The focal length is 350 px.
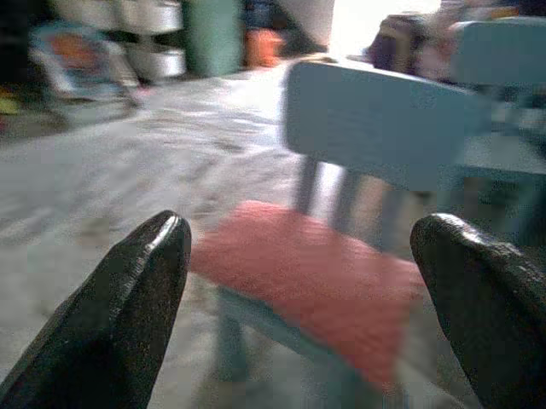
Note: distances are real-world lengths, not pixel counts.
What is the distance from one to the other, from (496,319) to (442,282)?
0.02m

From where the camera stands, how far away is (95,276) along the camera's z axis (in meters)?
0.07

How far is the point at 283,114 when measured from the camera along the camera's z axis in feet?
2.41

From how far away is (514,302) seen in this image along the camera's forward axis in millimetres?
65

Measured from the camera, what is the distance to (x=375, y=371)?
1.675 feet

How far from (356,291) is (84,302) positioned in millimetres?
548

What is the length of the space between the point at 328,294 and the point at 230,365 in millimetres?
386

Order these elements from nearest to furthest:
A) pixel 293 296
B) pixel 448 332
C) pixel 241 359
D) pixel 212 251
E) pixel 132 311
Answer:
pixel 132 311, pixel 448 332, pixel 293 296, pixel 212 251, pixel 241 359

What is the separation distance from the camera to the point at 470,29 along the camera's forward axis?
1120 millimetres

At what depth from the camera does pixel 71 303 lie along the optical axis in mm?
61

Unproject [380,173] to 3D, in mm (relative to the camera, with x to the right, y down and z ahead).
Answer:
(211, -49, 676)

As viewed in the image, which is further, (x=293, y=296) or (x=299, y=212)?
(x=299, y=212)

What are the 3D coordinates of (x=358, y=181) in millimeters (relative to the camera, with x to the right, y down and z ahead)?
(178, -35, 717)

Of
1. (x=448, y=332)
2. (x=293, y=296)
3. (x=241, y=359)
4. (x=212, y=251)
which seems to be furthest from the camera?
(x=241, y=359)

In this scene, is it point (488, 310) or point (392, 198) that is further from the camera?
point (392, 198)

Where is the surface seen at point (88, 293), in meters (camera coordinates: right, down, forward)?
(-0.033, 0.017, 0.062)

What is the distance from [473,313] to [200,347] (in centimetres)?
92.1

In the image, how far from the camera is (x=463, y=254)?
0.08m

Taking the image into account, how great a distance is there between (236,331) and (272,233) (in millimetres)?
249

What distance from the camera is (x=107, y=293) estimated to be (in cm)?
6.3

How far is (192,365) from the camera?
33.77 inches

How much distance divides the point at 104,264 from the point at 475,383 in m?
0.09

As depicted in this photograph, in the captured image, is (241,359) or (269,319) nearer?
(269,319)
